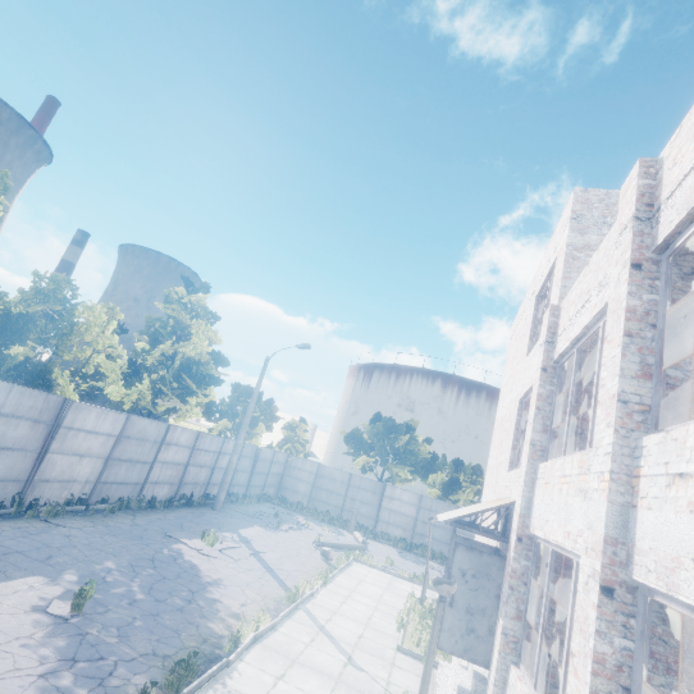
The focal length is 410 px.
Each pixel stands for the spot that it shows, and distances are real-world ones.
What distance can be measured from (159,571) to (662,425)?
12653mm

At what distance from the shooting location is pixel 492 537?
9154 millimetres

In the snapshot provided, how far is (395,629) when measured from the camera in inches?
512

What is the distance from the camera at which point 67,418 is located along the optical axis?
13888mm

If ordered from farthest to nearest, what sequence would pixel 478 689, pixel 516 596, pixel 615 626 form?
pixel 478 689, pixel 516 596, pixel 615 626

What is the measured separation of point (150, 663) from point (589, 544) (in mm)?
7741

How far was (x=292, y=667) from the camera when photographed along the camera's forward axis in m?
8.85

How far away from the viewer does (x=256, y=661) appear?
8.65 m

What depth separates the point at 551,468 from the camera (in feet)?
24.3

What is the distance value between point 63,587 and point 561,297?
13.2 metres

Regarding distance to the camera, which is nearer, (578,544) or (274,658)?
(578,544)

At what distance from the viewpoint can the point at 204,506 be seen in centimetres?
2242

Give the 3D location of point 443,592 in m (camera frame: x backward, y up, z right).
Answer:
(-5.08, -2.98, 1.16)

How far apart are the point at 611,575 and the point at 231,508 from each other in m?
22.8

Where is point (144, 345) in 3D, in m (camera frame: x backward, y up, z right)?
(-22.43, 0.10, -11.35)

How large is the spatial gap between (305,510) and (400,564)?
32.0 ft

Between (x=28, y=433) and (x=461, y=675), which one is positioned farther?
(x=28, y=433)

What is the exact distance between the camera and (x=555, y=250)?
38.3 feet

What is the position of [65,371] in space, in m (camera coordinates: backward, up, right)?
(-21.20, -1.33, -14.93)

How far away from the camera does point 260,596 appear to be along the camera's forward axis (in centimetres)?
1225

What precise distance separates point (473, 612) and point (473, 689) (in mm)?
1437

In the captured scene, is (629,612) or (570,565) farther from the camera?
(570,565)

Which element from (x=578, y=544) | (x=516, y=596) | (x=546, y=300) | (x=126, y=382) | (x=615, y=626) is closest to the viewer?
(x=615, y=626)
